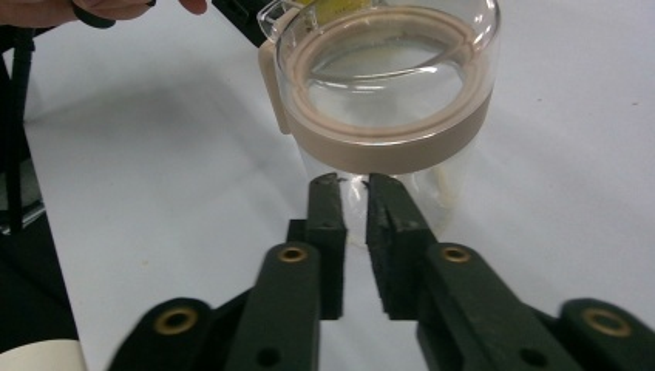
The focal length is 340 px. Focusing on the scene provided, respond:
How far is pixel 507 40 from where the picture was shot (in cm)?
25.9

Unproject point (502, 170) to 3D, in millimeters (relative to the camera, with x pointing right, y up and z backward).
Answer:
(103, 8, -197)

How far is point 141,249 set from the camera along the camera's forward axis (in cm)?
21.0

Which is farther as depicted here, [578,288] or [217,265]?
[217,265]

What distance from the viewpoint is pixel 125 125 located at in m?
0.281

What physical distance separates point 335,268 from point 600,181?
0.600 feet

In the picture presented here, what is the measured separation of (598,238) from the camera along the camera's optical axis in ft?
0.542

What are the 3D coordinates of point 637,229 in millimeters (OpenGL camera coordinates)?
(153, -22, -165)

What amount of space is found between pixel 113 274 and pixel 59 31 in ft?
1.151

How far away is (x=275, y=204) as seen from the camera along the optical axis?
21.1cm

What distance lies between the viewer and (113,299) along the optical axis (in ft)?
0.638

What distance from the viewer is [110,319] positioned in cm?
18.8

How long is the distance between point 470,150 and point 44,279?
321 millimetres

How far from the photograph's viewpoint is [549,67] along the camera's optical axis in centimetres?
23.7

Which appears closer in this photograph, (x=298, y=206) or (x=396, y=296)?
(x=396, y=296)

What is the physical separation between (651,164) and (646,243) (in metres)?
0.051

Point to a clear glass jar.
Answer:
(386, 101)

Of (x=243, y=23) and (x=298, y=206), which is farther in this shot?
(x=298, y=206)
